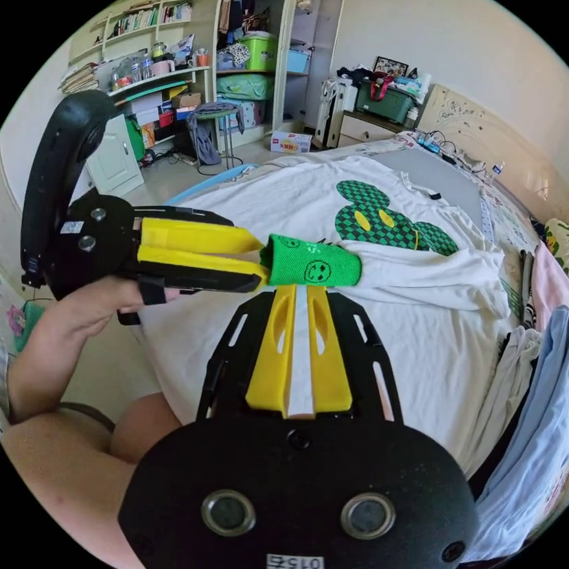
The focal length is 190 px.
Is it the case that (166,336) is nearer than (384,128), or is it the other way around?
(166,336)

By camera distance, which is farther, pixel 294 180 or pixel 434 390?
pixel 294 180

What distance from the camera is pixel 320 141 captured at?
206.2 cm

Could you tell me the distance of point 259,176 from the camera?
526 mm

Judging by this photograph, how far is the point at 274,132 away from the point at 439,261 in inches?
96.35

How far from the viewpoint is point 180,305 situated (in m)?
0.267

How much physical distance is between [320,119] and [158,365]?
2.744m

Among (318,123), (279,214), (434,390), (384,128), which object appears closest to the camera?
(434,390)

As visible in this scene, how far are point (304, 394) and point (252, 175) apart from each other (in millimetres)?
577

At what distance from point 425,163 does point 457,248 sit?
89.2 centimetres

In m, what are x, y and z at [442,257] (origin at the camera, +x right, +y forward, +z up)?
(0.335, 0.326, 0.063)

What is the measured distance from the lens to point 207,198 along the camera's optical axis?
0.434 m

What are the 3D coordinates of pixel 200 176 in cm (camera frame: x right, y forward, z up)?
(-88.6, 176.1, 112.0)

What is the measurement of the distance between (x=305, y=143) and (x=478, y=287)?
2.351 metres

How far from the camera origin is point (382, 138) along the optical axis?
4.806 feet

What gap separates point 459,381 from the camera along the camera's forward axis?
198 mm

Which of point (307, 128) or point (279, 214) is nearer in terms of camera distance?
point (279, 214)

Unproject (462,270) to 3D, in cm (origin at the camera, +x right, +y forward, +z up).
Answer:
(38.7, 31.2, 3.5)

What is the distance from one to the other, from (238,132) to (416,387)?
289.2cm

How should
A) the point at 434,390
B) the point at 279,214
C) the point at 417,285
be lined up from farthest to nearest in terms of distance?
the point at 279,214
the point at 417,285
the point at 434,390

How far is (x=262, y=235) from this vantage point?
0.358m

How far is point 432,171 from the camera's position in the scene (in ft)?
2.519

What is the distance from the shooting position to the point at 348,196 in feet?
1.514
